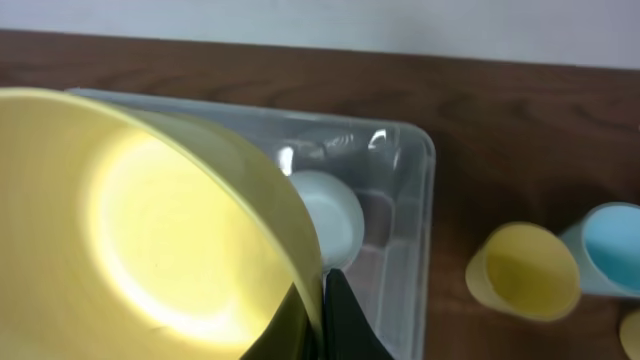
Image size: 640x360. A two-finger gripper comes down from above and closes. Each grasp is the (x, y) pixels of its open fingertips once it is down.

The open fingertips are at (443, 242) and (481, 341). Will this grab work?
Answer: No

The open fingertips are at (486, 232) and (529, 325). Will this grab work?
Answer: Yes

